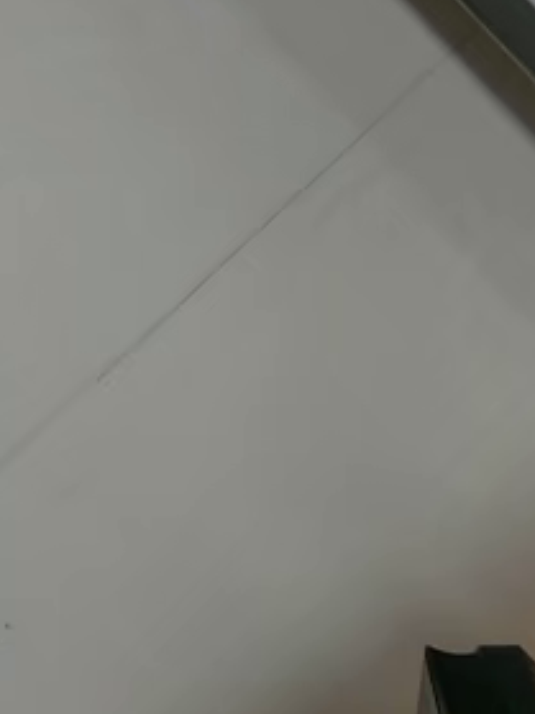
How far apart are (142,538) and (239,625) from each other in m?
0.039

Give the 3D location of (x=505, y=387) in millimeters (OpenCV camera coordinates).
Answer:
(67, 8, 298)

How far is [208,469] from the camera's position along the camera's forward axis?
30.0cm

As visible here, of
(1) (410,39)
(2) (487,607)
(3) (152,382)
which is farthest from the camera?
(2) (487,607)

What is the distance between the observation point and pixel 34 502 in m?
0.303

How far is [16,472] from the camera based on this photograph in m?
0.301

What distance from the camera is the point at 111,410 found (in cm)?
29.6

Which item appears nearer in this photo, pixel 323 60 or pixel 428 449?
pixel 323 60

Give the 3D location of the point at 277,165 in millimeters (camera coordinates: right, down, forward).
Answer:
(3, -54, 280)

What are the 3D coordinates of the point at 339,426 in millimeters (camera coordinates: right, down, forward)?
(20, 19, 298)

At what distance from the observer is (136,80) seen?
0.894 ft

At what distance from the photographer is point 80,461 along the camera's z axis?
0.300 m

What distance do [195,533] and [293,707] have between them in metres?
0.061

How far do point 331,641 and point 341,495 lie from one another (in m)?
0.045

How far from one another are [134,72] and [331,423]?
4.50 inches

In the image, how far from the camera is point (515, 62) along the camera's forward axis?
0.892 ft

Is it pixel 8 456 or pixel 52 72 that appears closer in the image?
pixel 52 72

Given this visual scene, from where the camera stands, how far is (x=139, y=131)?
0.905 feet

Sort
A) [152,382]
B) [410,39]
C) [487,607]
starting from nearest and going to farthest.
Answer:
[410,39] < [152,382] < [487,607]

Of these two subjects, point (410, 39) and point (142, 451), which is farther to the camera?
point (142, 451)

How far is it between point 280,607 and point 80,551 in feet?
0.199

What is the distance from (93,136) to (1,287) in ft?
0.167

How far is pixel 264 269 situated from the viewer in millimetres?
287
